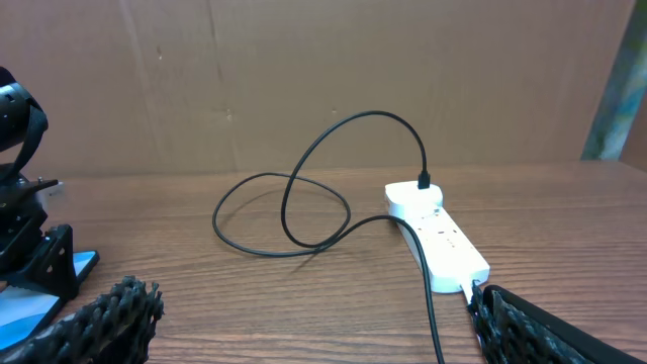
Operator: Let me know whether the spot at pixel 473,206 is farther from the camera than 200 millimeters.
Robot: Yes
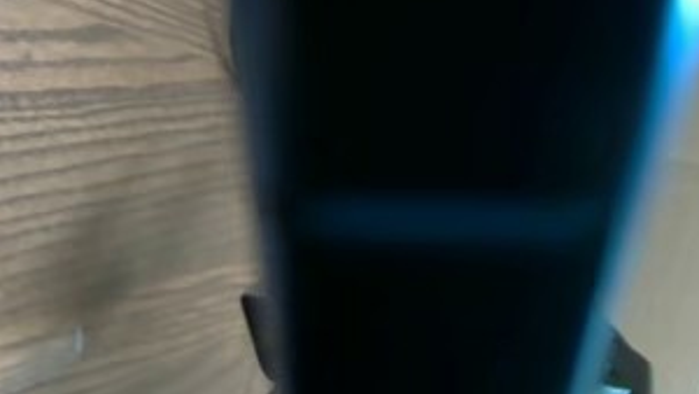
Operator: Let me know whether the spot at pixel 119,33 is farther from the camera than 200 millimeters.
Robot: Yes
